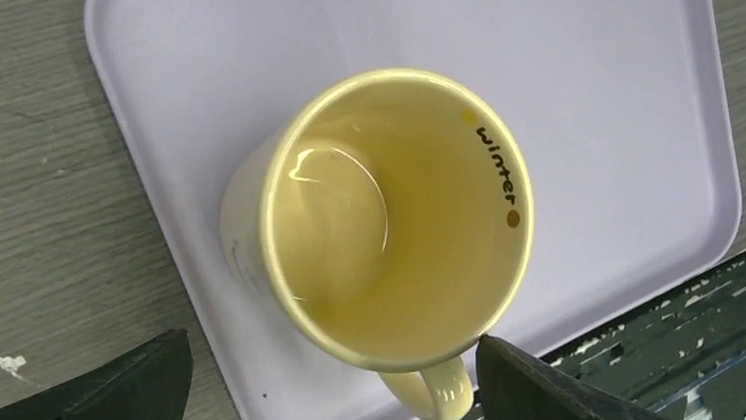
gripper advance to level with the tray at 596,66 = 0.176 m
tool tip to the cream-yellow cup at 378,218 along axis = 0.084 m
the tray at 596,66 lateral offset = right by 0.137 m
